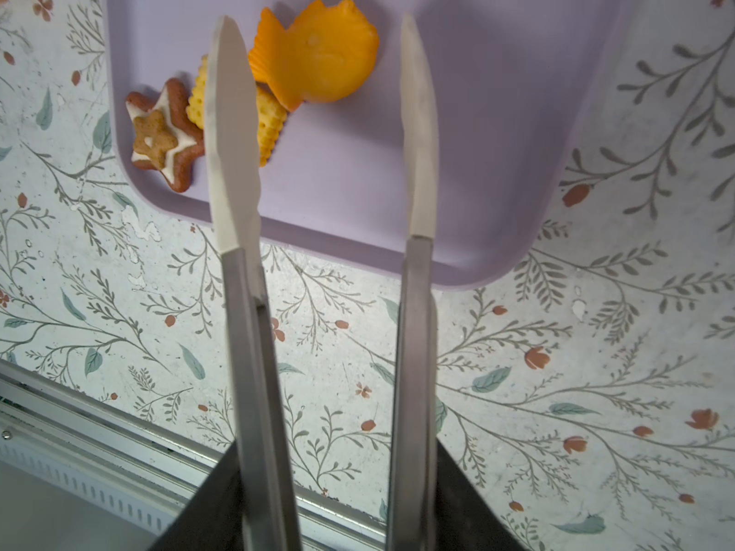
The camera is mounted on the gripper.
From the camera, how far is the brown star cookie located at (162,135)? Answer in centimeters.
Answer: 14.7 cm
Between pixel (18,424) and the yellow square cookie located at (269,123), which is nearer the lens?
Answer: the yellow square cookie located at (269,123)
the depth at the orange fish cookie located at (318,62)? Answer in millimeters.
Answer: 126 mm
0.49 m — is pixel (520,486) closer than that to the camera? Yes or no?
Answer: yes
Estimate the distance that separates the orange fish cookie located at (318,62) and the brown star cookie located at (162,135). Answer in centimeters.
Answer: 8.9 cm
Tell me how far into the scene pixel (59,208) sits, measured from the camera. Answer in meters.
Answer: 0.193 m
